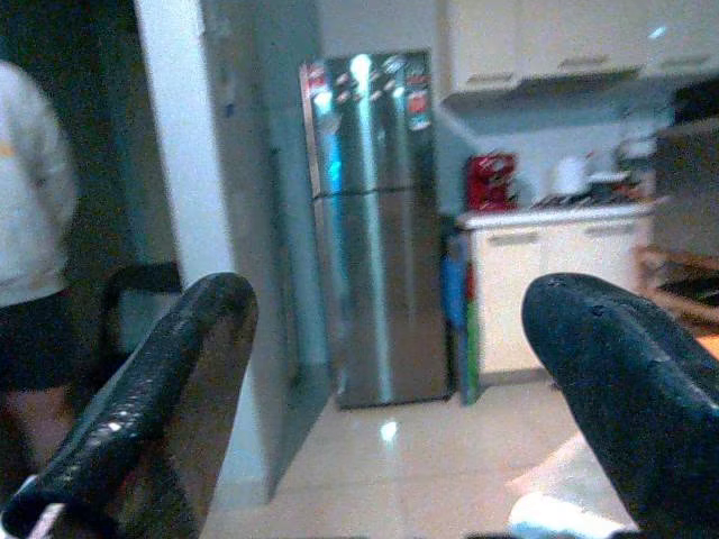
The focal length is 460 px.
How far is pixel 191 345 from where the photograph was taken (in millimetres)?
72

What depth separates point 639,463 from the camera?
7.1cm

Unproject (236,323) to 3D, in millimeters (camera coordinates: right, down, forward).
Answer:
(-24, 12, 89)

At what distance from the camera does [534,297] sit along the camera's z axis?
0.099m

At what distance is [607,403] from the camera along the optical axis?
0.077 m

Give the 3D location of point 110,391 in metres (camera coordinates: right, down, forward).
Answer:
(-0.034, 0.018, 0.063)

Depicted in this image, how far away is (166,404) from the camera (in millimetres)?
62

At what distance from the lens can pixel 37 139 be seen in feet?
3.282

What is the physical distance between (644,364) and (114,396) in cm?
7.7

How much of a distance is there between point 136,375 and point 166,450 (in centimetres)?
1.1

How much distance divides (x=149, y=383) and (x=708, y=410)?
0.247 ft

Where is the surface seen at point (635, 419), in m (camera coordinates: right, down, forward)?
(0.044, 0.025, 0.071)

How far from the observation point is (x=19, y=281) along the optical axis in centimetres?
99.1

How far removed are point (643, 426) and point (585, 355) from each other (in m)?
0.016

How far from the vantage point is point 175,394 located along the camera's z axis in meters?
0.064

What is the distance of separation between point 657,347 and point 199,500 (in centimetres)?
7.4

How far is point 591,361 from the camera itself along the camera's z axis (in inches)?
3.18
